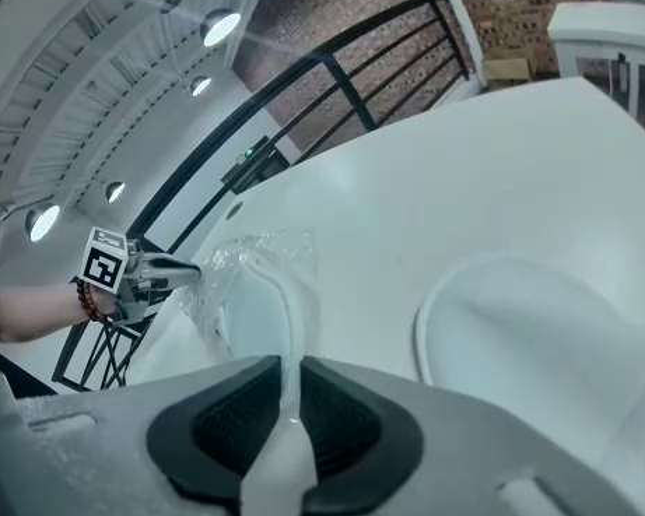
Quick one: depth of the spot at pixel (x=190, y=195)? I need it in feet.
=> 14.9
Can you tell how far the spot at pixel (x=167, y=276) is from the camera? I need it in feet.
=> 1.0
So how far away from us is the spot at pixel (x=227, y=65) in this picture? I need it in feet.
=> 11.9
Find the distance between the spot at pixel (x=293, y=260) and the camera. I need it in feet.
=> 0.8
In this image, is the spot at pixel (x=339, y=213) over 1.3 feet away from the camera?
=> no
I'd like the distance from the camera to the spot at pixel (x=218, y=179). I need it in feet.
=> 16.1
How far into the scene is the spot at pixel (x=126, y=102), counting from the camera? I need it in feet.
=> 7.1
Please estimate how far the spot at pixel (x=190, y=195) lies from the spot at pixel (x=293, y=260). I need it in feet.
=> 18.4
